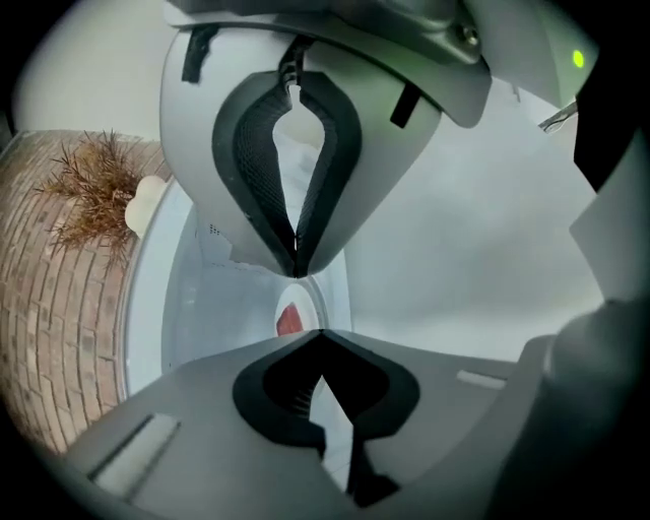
**Estimate depth: point (x=345, y=259).**
8.6 inches

**Who is nearer to the camera, point (x=336, y=165) or point (x=463, y=305)?**
point (x=336, y=165)

**What's the z-distance of point (x=361, y=341) from the camera?**
2.8 inches

**how far away is point (x=236, y=276) from the camera in this shot**
12.9 inches

**Estimate how far from the lens point (x=216, y=276) is.**
11.9 inches

**Estimate the real-world distance between point (x=361, y=341) and point (x=345, y=259).**
6.0 inches

